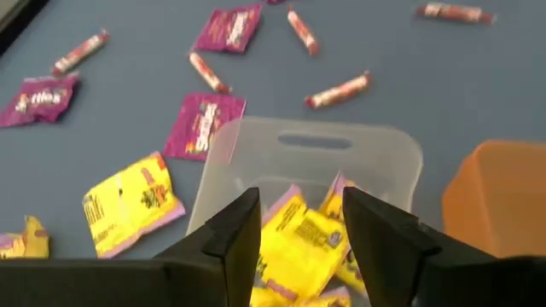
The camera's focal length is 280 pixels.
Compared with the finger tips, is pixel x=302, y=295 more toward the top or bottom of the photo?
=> bottom
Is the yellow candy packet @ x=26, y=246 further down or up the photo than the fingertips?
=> down
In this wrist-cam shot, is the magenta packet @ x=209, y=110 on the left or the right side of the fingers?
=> left
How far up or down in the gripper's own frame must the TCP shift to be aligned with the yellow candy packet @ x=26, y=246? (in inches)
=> 3.5 inches down
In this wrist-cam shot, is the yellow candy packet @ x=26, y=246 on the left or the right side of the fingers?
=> left
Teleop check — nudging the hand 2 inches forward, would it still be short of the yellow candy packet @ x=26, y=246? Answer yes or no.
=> yes
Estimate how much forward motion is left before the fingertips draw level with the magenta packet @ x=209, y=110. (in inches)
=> 8.1 inches
